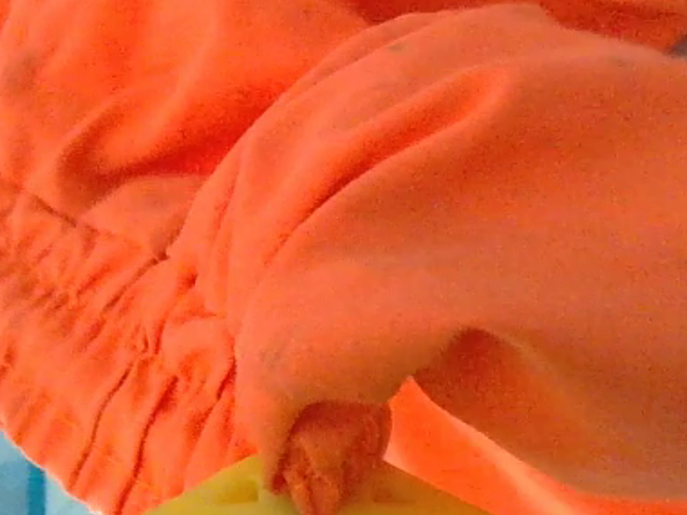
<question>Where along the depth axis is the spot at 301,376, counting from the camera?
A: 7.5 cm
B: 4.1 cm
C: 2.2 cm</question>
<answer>A</answer>
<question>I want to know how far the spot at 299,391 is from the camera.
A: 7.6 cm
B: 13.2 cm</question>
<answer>A</answer>
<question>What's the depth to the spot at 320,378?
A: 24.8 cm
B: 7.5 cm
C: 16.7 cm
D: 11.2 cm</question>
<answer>B</answer>
